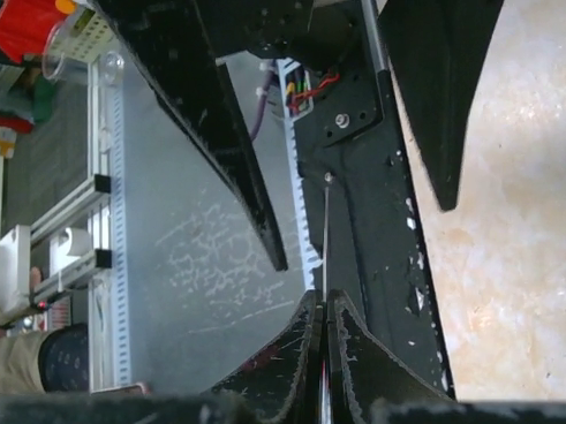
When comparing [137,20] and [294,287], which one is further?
[294,287]

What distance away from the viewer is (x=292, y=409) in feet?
0.21

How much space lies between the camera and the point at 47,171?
3601mm

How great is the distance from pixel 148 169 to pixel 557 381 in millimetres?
591

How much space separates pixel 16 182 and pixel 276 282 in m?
4.13

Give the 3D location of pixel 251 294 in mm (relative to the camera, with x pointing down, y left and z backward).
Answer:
(87, 31, -531)

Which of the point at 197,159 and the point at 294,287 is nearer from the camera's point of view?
the point at 294,287

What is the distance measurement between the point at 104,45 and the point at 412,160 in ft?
2.13

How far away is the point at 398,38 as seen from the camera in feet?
0.57

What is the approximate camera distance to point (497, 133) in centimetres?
35.8

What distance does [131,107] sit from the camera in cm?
79.8

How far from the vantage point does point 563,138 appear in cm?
32.2

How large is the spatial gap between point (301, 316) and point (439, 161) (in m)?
0.08

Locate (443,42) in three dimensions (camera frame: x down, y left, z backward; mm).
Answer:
(-49, -47, -142)

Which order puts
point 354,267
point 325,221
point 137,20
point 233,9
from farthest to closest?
point 325,221, point 354,267, point 233,9, point 137,20

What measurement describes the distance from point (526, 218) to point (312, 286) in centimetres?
20.7

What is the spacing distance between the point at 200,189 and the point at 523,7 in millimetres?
410

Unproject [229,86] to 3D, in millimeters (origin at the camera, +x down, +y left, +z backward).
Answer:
(-32, 13, -132)

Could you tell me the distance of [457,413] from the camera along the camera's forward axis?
0.03 m

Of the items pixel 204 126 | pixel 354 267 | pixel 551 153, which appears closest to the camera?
pixel 204 126

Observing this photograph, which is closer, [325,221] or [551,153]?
[551,153]

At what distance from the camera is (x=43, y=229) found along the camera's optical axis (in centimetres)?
93.5

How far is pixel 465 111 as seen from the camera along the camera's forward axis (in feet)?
0.49
